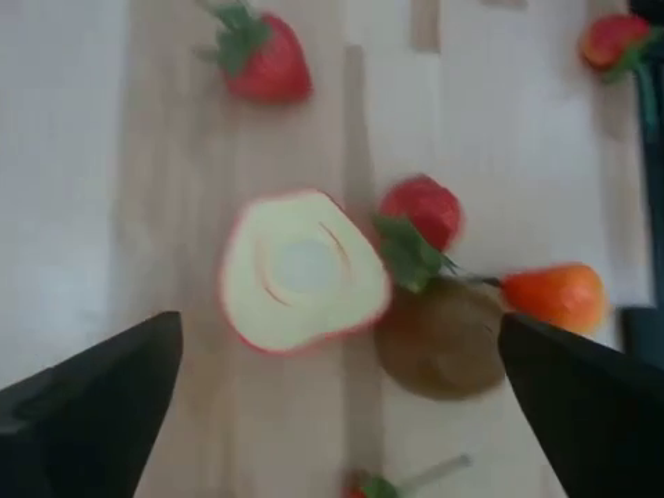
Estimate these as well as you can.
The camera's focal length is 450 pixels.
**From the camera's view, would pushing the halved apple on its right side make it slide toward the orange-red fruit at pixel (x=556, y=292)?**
No.

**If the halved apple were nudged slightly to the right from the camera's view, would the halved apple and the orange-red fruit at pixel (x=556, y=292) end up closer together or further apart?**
Closer together.

